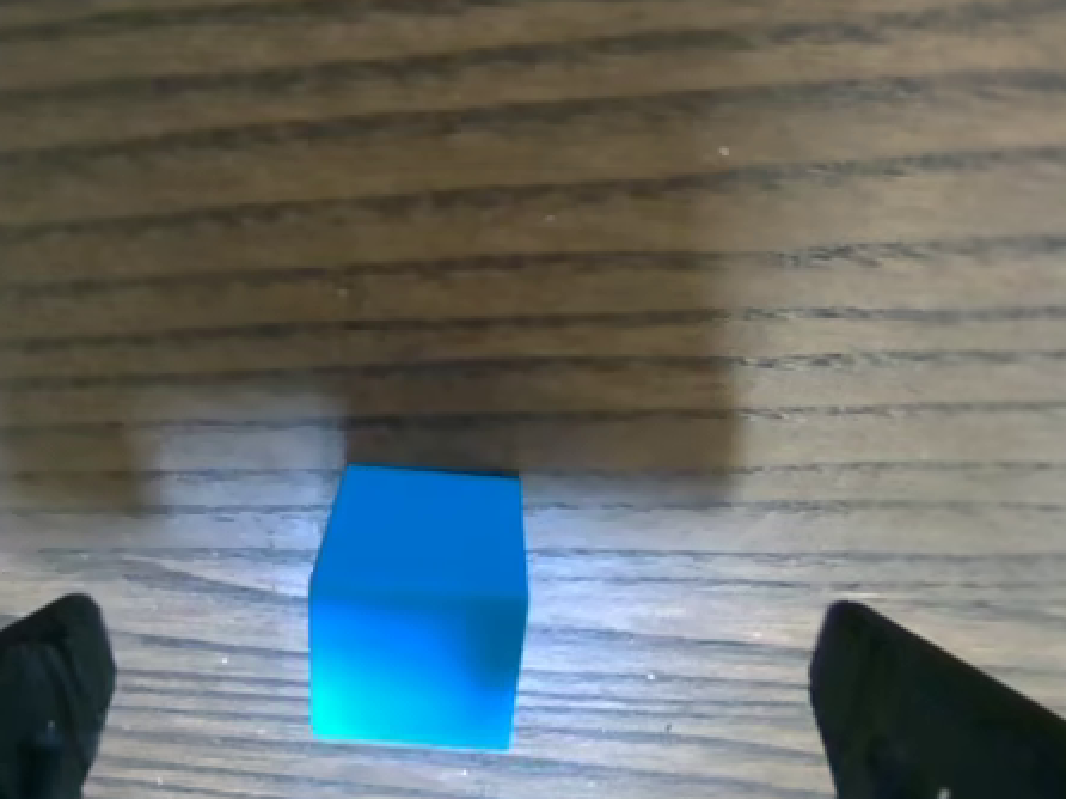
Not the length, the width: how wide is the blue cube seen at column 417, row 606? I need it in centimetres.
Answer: The blue cube seen at column 417, row 606 is approximately 2.6 centimetres in width.
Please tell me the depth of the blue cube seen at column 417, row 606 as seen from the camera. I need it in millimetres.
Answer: Seen from the camera, the blue cube seen at column 417, row 606 lies at a depth of 92 millimetres.
